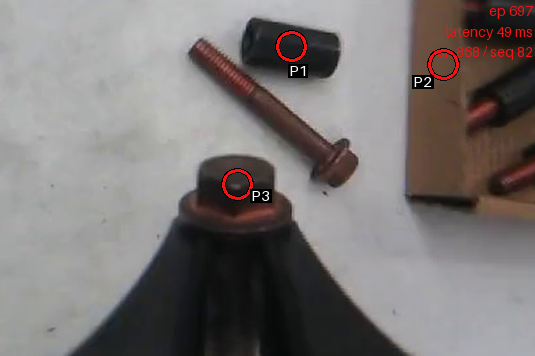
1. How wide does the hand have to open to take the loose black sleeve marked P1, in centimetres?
1.7cm
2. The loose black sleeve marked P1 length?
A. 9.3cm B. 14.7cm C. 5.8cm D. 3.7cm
D
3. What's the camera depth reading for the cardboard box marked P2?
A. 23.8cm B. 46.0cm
A
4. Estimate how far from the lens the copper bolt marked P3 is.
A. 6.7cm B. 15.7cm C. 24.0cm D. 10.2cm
D
